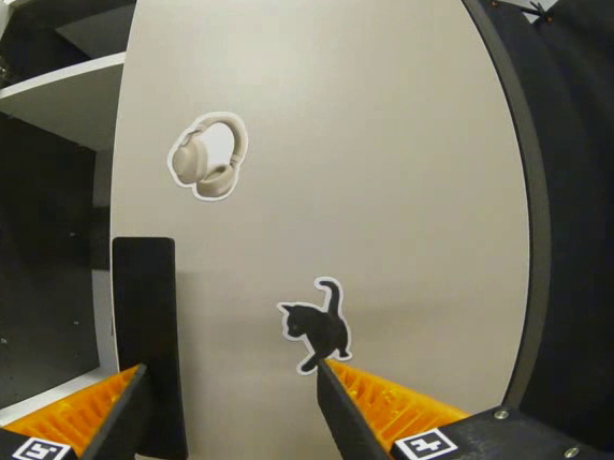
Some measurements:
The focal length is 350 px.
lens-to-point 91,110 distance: 32.4 cm
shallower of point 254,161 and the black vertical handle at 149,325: the black vertical handle at 149,325
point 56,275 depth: 39.5 cm
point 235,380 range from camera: 17.0 cm
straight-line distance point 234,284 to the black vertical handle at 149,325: 5.0 cm
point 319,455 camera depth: 16.8 cm
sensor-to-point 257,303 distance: 17.3 cm
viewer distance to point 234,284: 17.3 cm
